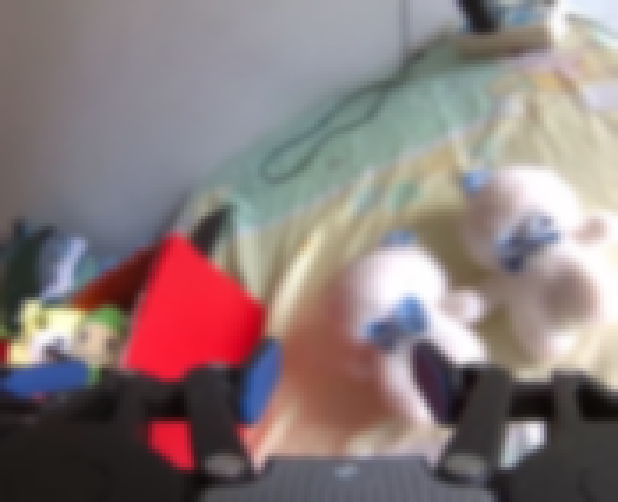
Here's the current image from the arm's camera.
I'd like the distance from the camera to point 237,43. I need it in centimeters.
60.7
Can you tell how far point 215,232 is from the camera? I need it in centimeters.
59.4
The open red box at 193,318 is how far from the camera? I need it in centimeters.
33.3
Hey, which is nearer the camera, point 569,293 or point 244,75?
point 569,293
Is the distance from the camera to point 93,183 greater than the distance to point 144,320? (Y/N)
Y
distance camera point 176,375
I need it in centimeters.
29.6
